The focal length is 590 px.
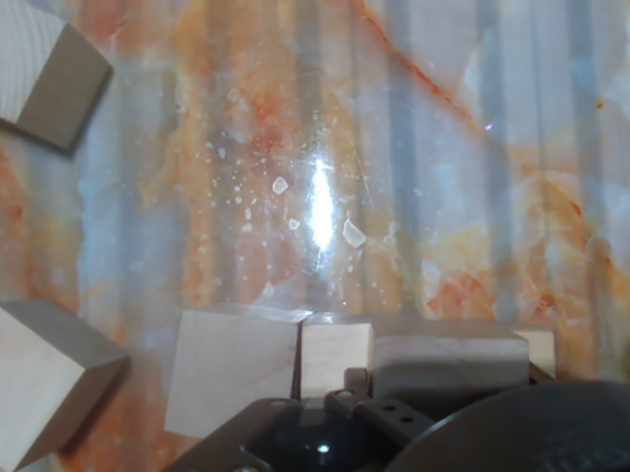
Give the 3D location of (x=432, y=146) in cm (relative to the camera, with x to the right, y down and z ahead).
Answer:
(5.8, -4.4, 29.1)

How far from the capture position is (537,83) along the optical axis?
0.956 ft

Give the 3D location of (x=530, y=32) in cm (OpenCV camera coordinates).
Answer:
(10.8, -10.2, 29.4)

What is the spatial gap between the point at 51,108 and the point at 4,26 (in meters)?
0.04

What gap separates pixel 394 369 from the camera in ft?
0.59

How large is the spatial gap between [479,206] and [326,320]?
97mm

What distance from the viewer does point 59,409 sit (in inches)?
9.58

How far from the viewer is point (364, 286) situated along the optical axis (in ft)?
0.94

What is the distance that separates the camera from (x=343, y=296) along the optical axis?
0.942 feet

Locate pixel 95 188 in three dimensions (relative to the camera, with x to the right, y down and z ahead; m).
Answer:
(-0.109, -0.024, 0.299)

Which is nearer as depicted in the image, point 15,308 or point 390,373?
point 390,373

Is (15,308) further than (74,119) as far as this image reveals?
No

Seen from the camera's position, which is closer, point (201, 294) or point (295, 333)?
point (295, 333)

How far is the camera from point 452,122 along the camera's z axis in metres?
0.29

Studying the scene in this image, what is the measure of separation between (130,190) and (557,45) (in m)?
0.22

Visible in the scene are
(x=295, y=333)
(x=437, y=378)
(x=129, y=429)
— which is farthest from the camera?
(x=129, y=429)

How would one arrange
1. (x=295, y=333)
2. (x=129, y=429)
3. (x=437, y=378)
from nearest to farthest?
(x=437, y=378) < (x=295, y=333) < (x=129, y=429)

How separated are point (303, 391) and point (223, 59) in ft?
0.56

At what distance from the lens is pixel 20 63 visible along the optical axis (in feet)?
0.83

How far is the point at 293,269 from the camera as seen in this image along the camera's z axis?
29.0 cm

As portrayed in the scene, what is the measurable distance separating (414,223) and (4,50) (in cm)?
19.5

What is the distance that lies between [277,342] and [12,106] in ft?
0.48

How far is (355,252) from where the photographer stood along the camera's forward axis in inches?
11.37
